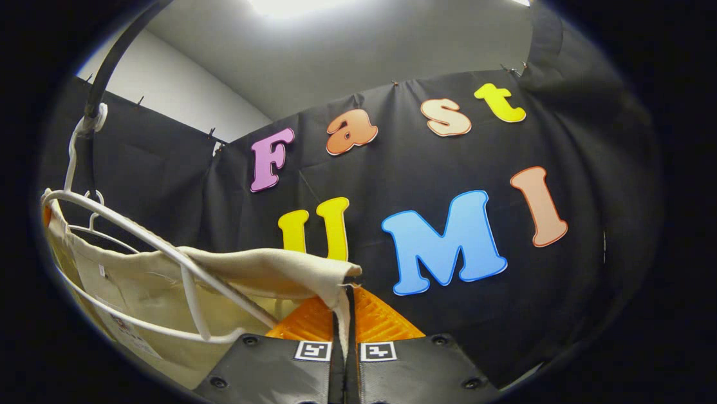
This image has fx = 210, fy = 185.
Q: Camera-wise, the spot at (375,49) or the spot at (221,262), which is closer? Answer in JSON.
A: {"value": "spot at (221,262)"}
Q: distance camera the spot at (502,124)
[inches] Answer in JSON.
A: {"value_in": 23}
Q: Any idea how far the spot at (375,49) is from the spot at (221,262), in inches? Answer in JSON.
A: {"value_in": 90}
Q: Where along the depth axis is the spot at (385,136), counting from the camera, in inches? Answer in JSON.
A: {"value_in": 29}
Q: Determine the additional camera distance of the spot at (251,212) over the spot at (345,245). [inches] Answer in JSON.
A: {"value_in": 8}
